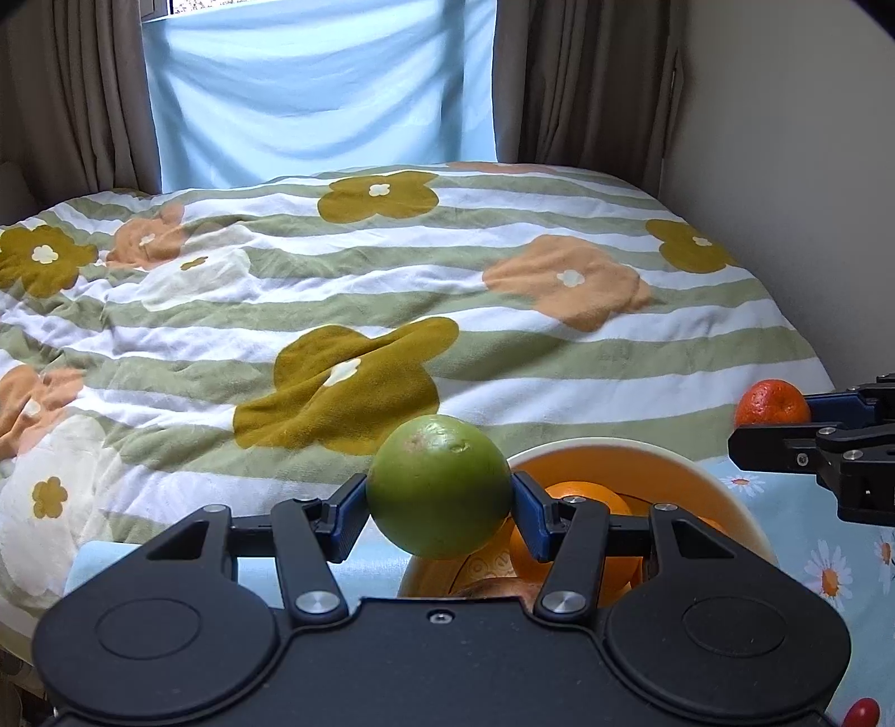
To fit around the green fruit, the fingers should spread 47 mm.
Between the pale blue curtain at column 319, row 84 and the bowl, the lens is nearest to the bowl.
